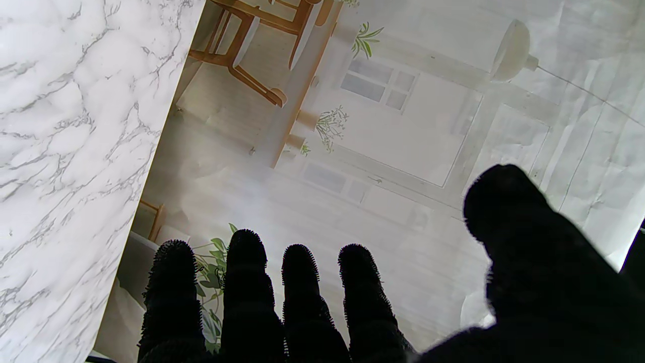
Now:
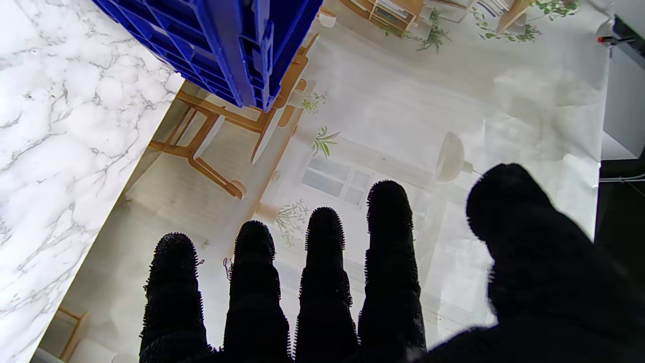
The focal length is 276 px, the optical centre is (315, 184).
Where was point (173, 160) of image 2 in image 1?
[214, 69]
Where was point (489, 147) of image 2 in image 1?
[562, 37]
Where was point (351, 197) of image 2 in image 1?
[394, 101]
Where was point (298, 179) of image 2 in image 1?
[337, 84]
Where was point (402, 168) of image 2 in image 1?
[453, 66]
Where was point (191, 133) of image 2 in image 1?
[227, 40]
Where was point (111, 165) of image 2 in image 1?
[161, 66]
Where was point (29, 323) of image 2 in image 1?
[122, 207]
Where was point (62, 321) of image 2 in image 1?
[145, 211]
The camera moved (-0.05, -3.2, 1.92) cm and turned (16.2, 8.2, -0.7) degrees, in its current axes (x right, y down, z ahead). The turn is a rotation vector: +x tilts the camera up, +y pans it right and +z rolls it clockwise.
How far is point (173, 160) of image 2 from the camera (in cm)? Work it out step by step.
Same point in image 1: (214, 69)
Lens distortion: small
Without the rotation = (214, 69) rotated by (-16.2, -8.2, 0.7) degrees = (177, 147)
Disparity in y = 147 - 160 = -13 px
Pixels from centre = 147 - 184 = -37 px
Depth = (focal length * move down - pixels from centre * move ahead) / disparity = (276 * (-3.2) - (-37) * 1.92) / (-13) = (-883.2 - (-71.04)) / (-13) = -812.16 / (-13) = 62.5 cm
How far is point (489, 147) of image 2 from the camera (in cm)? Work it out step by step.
Same point in image 1: (562, 37)
Lens distortion: small
Without the rotation = (562, 37) rotated by (-16.2, -8.2, 0.7) degrees = (482, 138)
Disparity in y = 138 - 147 = -9 px, too small to triangulate
Estimated depth ~ 70.9 cm
